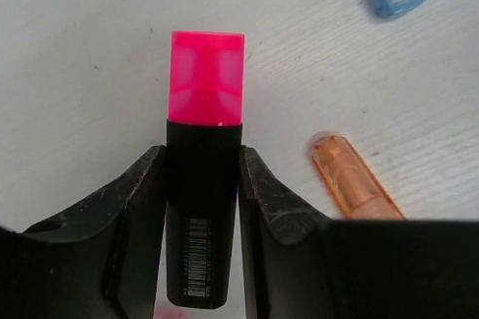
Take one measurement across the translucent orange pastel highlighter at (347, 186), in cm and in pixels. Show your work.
Physical span ≈ 2.4 cm
Endpoints: (332, 198), (371, 170)
Span in the image = √((371 − 332)² + (198 − 170)²) = 48 px
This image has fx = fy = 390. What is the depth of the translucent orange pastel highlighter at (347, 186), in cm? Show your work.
Depth = focal length × physical span ÷ span in the image = 390 × 2.4 ÷ 48 = 19.5 cm
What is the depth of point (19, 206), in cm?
22.4
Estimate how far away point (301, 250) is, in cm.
4.3
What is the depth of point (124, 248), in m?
0.079
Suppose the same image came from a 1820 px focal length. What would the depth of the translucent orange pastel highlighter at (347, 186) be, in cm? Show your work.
Depth = focal length × physical span ÷ span in the image = 1820 × 2.4 ÷ 48 = 91.0 cm
